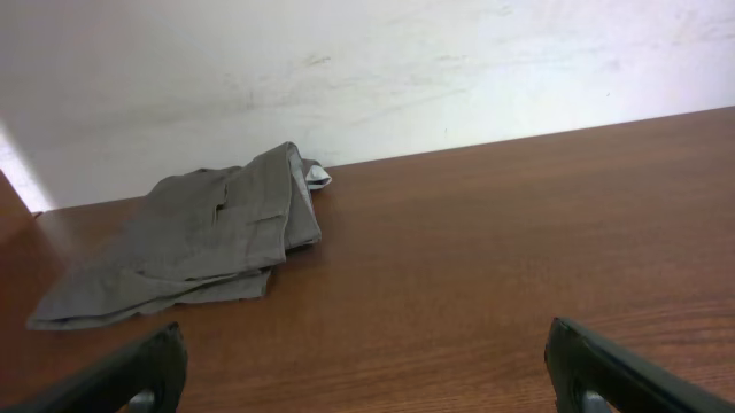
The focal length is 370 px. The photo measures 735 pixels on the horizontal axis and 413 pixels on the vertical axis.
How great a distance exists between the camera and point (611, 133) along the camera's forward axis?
1.920 feet

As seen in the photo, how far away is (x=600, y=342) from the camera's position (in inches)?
3.02

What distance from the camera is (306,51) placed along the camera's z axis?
21.39 inches

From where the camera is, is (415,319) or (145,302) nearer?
(415,319)

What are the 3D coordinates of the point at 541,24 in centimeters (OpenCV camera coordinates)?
(25.3, -26.8, 54.1)

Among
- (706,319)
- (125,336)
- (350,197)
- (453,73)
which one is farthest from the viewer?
(453,73)

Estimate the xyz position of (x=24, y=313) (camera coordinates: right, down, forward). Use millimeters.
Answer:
(-374, 116, 402)

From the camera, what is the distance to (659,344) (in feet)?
0.87

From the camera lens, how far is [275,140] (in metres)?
0.60

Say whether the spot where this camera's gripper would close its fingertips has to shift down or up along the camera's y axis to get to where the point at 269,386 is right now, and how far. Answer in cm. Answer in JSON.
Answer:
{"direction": "down", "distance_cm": 10.2}

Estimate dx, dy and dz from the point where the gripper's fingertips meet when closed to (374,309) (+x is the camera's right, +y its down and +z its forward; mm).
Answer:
(6, 58, 241)

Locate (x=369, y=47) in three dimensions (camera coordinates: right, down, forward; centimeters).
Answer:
(0.1, -23.4, 54.5)

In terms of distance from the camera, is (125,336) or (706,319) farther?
(125,336)

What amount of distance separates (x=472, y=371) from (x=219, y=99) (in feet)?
1.68

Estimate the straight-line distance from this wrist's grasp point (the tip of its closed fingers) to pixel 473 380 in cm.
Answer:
20.5

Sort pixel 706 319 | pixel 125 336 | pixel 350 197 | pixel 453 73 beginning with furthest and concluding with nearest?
1. pixel 453 73
2. pixel 350 197
3. pixel 125 336
4. pixel 706 319

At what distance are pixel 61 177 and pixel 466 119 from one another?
2.232 feet

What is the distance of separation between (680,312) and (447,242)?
20.2 cm

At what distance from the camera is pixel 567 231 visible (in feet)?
1.29

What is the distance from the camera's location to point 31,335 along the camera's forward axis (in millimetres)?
368

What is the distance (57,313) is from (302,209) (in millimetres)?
260

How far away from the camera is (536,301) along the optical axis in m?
0.32

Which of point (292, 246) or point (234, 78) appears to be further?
point (234, 78)

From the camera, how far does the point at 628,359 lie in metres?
0.07

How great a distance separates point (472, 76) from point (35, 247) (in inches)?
27.22

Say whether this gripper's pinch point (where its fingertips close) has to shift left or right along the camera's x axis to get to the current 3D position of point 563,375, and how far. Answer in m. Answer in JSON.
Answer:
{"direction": "right", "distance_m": 0.047}

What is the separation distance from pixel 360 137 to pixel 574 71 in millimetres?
351
